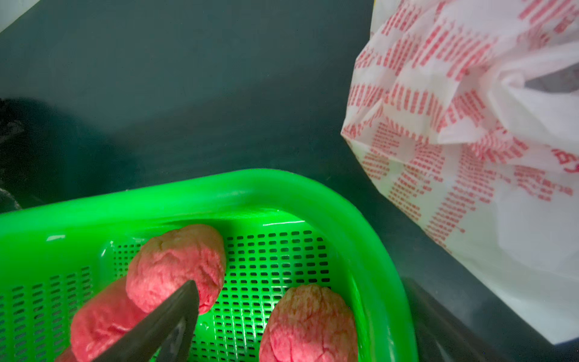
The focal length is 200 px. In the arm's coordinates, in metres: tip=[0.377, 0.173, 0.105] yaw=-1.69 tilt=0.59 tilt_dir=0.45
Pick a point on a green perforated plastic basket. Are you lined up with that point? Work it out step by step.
Green perforated plastic basket: at (298, 236)
Spot straight below the gripper: (322, 247)
Error right in the picture ≈ -0.020 m
Error up in the picture ≈ 0.007 m
Picture right, in the arm's axes = (cos(yaw), sin(yaw)) = (cos(-1.69), sin(-1.69)) = (-0.119, -0.993)
Picture up, in the arm's axes = (-sin(yaw), cos(yaw)) = (0.993, -0.119)
Move = error right · picture right + error up · picture up = -0.020 · (-0.119, -0.993) + 0.007 · (0.993, -0.119) = (0.009, 0.019) m
New position = tip + move = (0.377, 0.173) + (0.009, 0.019) = (0.386, 0.192) m
Distance to move = √(0.009² + 0.019²) = 0.021 m
Lined up (within 0.02 m)? 0.021 ≥ 0.02, so no
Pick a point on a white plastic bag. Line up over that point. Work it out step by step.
White plastic bag: at (461, 128)
Spot straight below the gripper: (322, 247)
Error right in the picture ≈ 0.073 m
Error up in the picture ≈ 0.072 m
Picture right, in the arm's axes = (cos(yaw), sin(yaw)) = (cos(-1.69), sin(-1.69)) = (-0.119, -0.993)
Picture up, in the arm's axes = (-sin(yaw), cos(yaw)) = (0.993, -0.119)
Move = error right · picture right + error up · picture up = 0.073 · (-0.119, -0.993) + 0.072 · (0.993, -0.119) = (0.063, -0.081) m
New position = tip + move = (0.377, 0.173) + (0.063, -0.081) = (0.440, 0.092) m
Distance to move = √(0.063² + (-0.081)²) = 0.103 m
Already lined up (within 0.02 m)? 0.103 ≥ 0.02, so no
